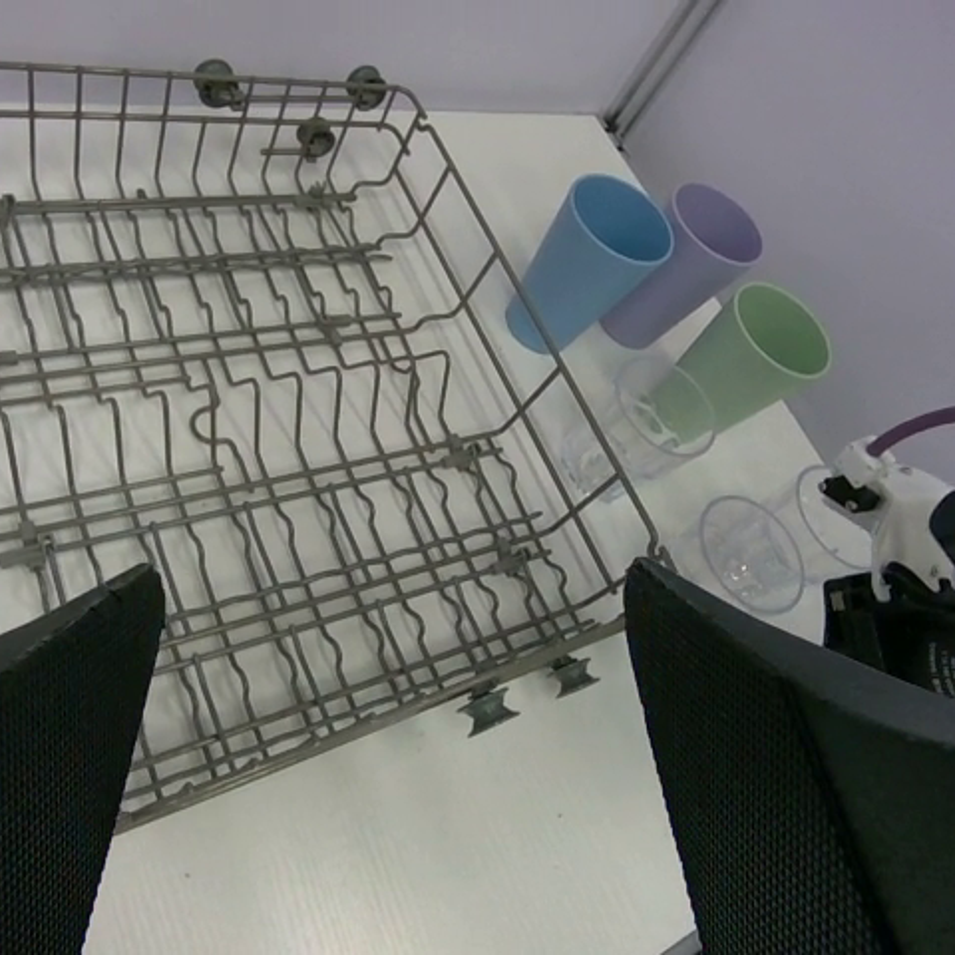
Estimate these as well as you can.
Input: Would a 0.05 meters gap between the fingers be too small for the blue cup at column 611, row 267? Reply YES or NO.
Output: YES
Input: Seen from the wrist camera, is moving the light green cup at column 745, row 347 toward the rack at column 102, row 319 a move to the right or to the left?
Output: left
Input: From the viewpoint of the camera, is the blue cup at column 611, row 267 to the right or left of the rack at column 102, row 319?
Output: right
